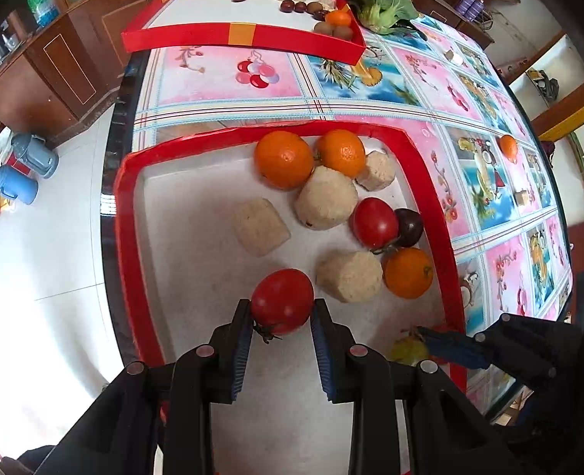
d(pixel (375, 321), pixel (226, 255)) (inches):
4.3
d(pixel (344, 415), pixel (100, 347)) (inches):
43.0
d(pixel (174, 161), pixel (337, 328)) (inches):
5.2
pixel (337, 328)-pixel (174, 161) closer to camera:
pixel (337, 328)
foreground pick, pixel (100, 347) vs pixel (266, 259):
pixel (266, 259)
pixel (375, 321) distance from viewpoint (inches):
5.9
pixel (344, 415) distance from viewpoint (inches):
5.2
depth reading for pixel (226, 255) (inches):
5.4
